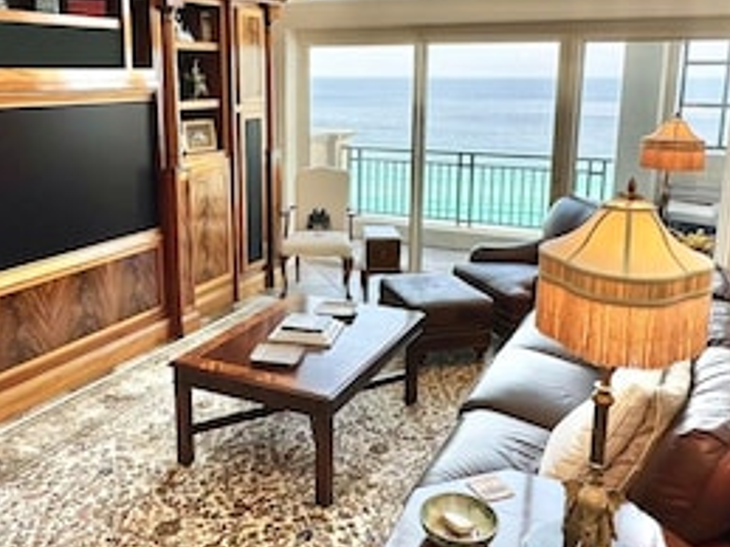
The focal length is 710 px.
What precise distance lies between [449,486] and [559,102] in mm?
3587

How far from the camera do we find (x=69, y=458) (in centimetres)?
294

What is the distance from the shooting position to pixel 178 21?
414 centimetres

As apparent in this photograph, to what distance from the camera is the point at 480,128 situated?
5.40 metres

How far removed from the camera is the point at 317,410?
2.59 m

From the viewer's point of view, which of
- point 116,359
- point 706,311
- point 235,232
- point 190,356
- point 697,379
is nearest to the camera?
point 706,311

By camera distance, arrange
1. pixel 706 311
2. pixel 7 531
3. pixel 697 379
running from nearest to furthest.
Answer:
pixel 706 311 < pixel 697 379 < pixel 7 531

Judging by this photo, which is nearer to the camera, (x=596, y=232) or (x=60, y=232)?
(x=596, y=232)

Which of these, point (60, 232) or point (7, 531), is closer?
point (7, 531)

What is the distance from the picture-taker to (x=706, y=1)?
4.31 meters

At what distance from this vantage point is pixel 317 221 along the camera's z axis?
5.20 m

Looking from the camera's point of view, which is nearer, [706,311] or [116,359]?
[706,311]

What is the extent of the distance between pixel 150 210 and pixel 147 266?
0.33m

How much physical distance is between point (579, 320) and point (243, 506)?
1.78 metres

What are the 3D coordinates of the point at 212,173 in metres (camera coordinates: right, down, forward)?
(-1.00, -0.66, 4.47)

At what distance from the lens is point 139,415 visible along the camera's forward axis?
3.31 m

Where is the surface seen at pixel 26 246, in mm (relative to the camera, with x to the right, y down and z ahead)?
(-1613, -138, 3245)

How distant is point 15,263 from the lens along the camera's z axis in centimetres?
321

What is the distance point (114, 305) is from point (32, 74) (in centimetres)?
133

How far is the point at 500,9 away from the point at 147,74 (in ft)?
7.99

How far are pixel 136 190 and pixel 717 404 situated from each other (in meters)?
3.06

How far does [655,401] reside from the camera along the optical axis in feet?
6.38

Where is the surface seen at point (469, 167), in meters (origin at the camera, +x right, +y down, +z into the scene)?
(0.83, -0.90, 5.91)
